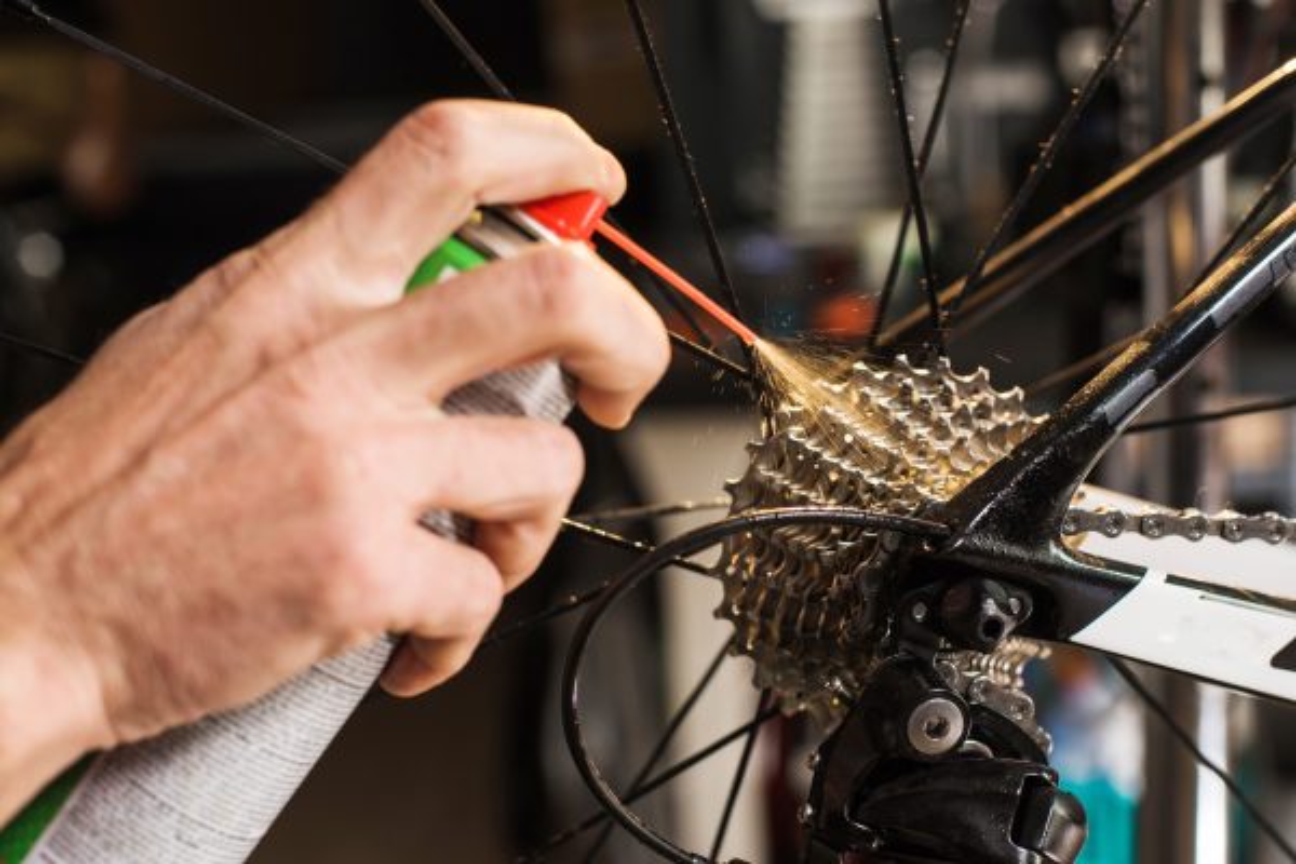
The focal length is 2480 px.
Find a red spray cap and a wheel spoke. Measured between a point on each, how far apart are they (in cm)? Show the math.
Red spray cap: pixel (569, 214), depth ≈ 63.0 cm
Wheel spoke: pixel (651, 510), depth ≈ 84.0 cm
Gap in the image plane ≈ 8.4 cm
Depth gap = 84.0 − 63.0 = 21.0 cm
Distance = √(gap in the image plane² + depth gap²) = √(8.4² + 21.0²) = 22.6 cm
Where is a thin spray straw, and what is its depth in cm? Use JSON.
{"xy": [679, 284], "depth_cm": 67.6}
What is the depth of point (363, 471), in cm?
58.7
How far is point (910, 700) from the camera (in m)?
0.660
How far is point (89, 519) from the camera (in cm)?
59.9
